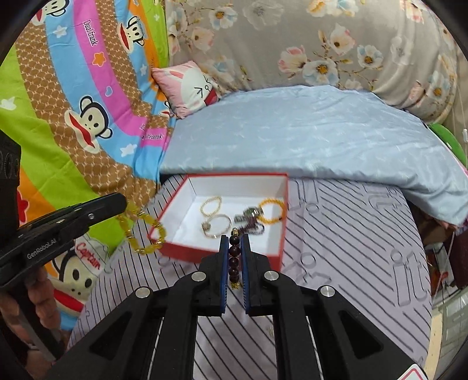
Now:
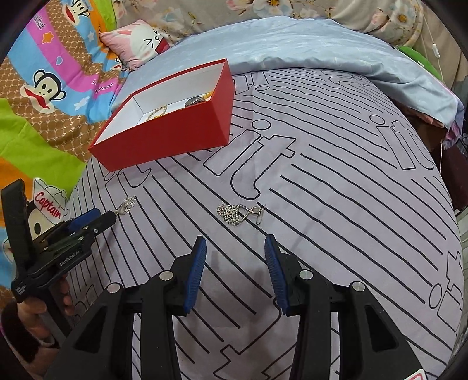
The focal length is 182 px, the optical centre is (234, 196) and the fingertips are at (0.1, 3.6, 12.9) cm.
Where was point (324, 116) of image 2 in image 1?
[357, 255]
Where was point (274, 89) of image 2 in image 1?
[323, 213]
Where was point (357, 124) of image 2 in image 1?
[380, 264]
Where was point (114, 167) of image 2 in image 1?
[169, 255]
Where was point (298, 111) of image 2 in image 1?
[338, 249]
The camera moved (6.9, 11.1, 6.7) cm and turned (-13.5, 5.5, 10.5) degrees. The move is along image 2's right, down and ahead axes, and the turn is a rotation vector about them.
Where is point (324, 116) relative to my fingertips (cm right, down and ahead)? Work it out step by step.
Match in image 1: (357, 255)
Lens distortion: too large to triangulate
Depth ≈ 20.9 cm
Right of the camera ≈ 12.3 cm
Down from the camera ≈ -11.1 cm
Offset = (right, down, depth) - fingertips = (12.3, -11.1, 20.9) - (0.1, 3.6, 12.9) = (12.2, -14.7, 8.0) cm
Between the fingers? no
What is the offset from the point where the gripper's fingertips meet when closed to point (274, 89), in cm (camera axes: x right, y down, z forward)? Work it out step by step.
Match in image 1: (323, 213)
Lens distortion: too large to triangulate
Depth ≈ 26.7 cm
Right of the camera ≈ 6.8 cm
Down from the camera ≈ -18.3 cm
Offset = (right, down, depth) - fingertips = (6.8, -18.3, 26.7) - (0.1, 3.6, 12.9) = (6.7, -21.9, 13.8) cm
Between the fingers? no
